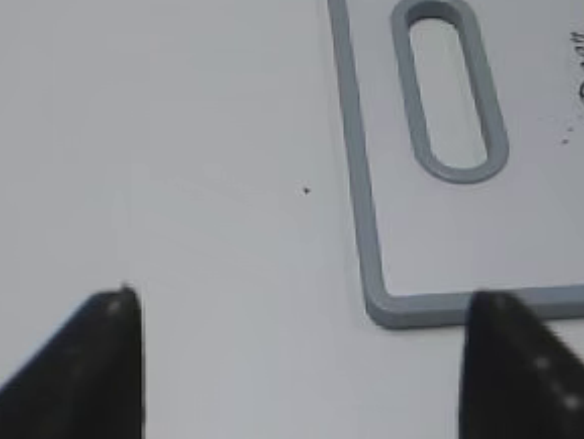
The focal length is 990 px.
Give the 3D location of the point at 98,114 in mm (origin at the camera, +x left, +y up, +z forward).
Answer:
(88, 47, 445)

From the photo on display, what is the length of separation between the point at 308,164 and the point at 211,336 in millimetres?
88

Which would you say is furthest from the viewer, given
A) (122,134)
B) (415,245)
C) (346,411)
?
(122,134)

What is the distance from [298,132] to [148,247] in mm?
84

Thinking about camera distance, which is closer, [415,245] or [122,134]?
[415,245]

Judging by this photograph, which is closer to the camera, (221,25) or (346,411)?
(346,411)

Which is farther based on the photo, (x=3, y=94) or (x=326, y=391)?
(x=3, y=94)

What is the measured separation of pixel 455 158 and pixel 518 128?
0.03 m

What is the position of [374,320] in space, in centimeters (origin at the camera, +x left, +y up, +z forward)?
(-3.1, -3.8, 38.3)

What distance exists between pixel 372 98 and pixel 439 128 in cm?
3.3

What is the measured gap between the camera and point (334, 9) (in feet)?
1.55

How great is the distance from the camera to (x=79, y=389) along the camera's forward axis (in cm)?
10.5

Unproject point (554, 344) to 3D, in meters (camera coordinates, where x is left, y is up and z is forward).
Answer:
(-0.028, -0.013, 0.108)

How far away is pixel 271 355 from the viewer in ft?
1.24

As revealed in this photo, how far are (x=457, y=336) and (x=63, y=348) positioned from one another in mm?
287

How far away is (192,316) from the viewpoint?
15.24 inches

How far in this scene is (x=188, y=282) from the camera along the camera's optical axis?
0.40m

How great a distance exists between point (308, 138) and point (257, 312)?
86 millimetres

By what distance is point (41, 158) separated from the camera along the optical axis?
1.420 feet

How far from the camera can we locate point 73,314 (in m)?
0.11

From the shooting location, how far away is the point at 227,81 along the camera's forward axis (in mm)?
453

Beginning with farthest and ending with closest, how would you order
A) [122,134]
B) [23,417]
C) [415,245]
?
1. [122,134]
2. [415,245]
3. [23,417]

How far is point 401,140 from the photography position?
42.5 cm
